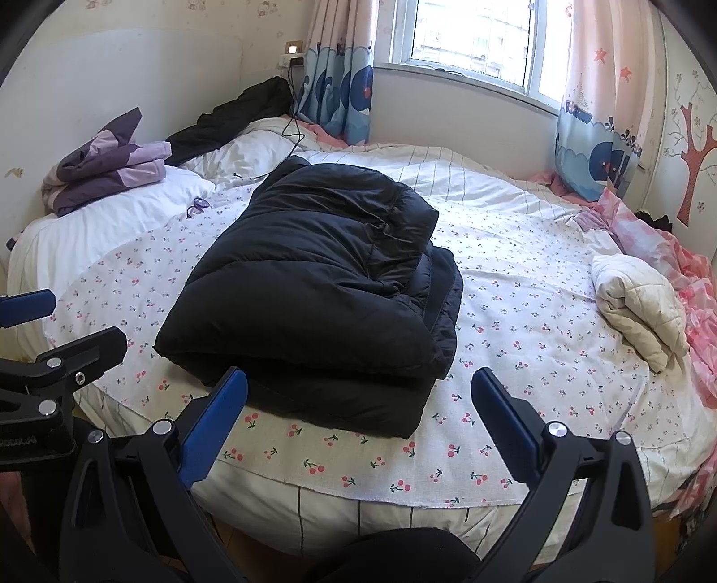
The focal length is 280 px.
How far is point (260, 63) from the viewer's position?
1038mm

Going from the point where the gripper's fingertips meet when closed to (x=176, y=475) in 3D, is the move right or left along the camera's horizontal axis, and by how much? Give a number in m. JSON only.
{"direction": "left", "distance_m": 0.044}

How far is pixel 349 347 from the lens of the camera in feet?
0.691

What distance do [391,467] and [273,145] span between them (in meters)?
1.035

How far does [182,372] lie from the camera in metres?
0.264

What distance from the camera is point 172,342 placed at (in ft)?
0.693

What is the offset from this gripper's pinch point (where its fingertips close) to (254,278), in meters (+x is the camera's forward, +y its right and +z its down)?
(0.083, -0.083, -0.047)

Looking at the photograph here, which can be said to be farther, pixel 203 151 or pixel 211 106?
pixel 211 106

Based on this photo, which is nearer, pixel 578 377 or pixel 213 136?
pixel 578 377

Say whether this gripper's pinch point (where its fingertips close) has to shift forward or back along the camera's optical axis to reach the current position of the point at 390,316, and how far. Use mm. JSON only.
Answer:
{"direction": "forward", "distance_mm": 95}

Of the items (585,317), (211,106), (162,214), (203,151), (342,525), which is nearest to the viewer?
(342,525)

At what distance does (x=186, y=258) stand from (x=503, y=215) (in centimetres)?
84.7

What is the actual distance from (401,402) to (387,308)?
9.7 centimetres

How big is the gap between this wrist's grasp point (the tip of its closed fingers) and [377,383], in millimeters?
133

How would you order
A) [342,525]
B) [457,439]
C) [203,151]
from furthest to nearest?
[203,151] → [457,439] → [342,525]

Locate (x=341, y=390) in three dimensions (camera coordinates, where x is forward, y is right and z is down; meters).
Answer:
(0.240, -0.013, 0.090)

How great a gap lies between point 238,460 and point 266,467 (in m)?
0.029

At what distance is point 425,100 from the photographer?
1023 millimetres

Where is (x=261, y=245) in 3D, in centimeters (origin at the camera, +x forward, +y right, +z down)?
(24.1, -8.6, -4.2)

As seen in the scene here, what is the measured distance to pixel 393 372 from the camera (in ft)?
0.767

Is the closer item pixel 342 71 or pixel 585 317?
pixel 585 317

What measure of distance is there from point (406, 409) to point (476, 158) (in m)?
1.275

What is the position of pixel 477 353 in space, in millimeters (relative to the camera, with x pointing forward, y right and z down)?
(342, 164, 84)

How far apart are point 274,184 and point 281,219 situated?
0.489ft

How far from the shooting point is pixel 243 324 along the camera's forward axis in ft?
0.659

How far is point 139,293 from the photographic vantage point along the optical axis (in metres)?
0.367

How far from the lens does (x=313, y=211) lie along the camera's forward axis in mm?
313
